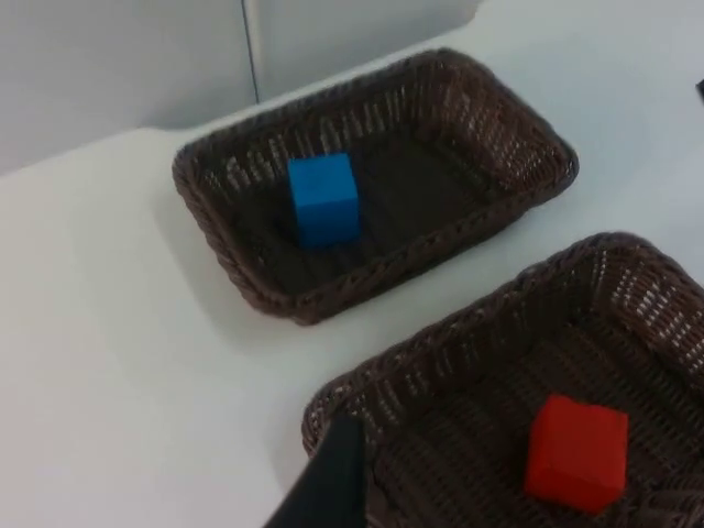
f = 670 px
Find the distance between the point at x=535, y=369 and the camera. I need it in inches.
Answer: 19.7 inches.
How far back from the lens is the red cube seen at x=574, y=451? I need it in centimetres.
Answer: 40.9 centimetres.
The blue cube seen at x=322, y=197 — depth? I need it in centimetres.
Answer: 51.7 centimetres.
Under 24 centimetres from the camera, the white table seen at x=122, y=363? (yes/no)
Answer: No.
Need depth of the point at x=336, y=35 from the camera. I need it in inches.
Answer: 28.0 inches.
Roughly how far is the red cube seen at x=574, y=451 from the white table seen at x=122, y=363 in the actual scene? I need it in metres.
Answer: 0.327 metres.
